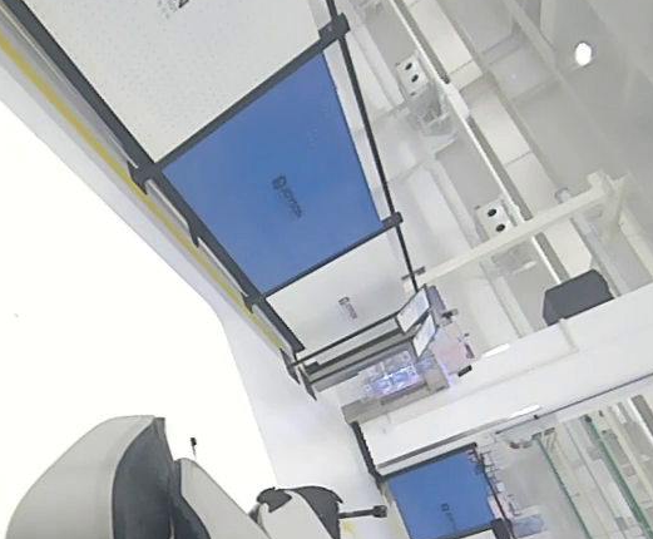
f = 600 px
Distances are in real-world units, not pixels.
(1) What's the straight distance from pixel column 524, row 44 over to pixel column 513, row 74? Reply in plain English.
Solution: Close to 23 cm.
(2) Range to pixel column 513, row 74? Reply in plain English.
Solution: The camera is 567 cm from pixel column 513, row 74.
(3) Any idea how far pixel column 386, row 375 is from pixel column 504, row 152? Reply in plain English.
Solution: Somewhere around 208 cm.
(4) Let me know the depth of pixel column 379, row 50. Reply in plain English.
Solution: I'd estimate 543 cm.
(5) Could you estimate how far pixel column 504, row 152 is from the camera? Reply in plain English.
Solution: Maybe 546 cm.
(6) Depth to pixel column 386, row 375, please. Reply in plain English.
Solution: 440 cm from the camera.
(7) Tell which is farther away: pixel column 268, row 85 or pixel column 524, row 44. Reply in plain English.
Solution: Pixel column 524, row 44 is deeper.
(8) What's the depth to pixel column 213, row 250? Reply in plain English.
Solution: It's 318 cm away.
